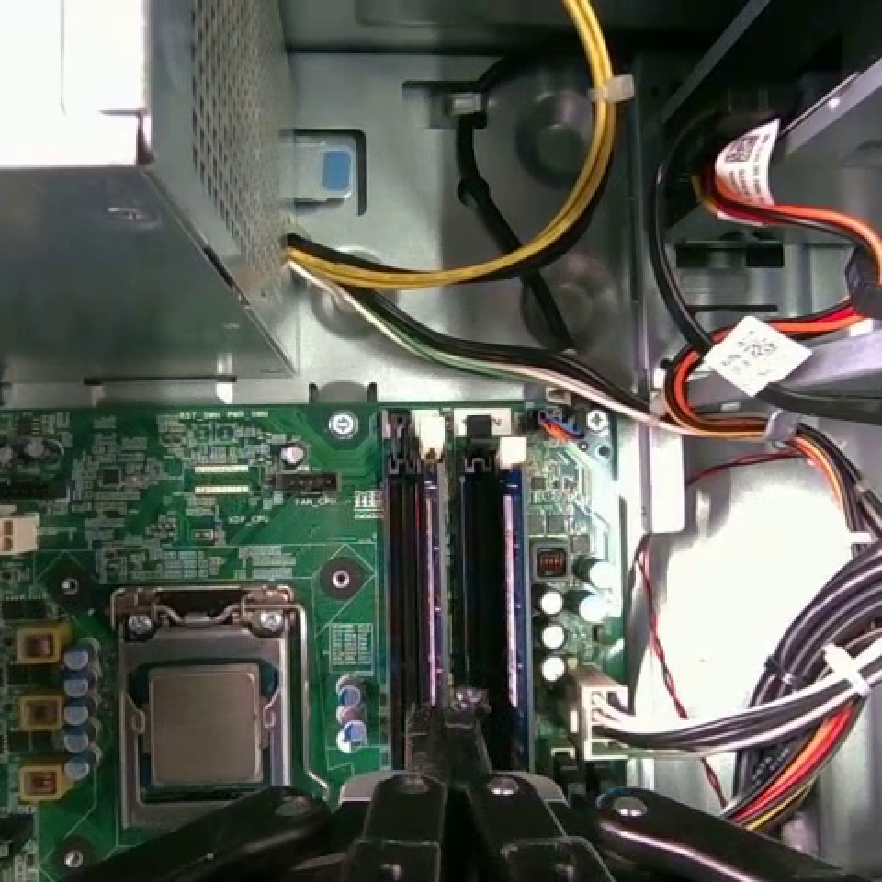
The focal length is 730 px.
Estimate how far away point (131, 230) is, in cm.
8.3
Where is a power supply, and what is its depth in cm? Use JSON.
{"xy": [15, 182], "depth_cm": 6.8}
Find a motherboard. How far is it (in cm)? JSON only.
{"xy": [180, 498], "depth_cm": 20.5}
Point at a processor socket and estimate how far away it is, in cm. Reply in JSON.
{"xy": [203, 719], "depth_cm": 19.7}
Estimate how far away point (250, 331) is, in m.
0.147
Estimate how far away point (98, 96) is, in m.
0.065
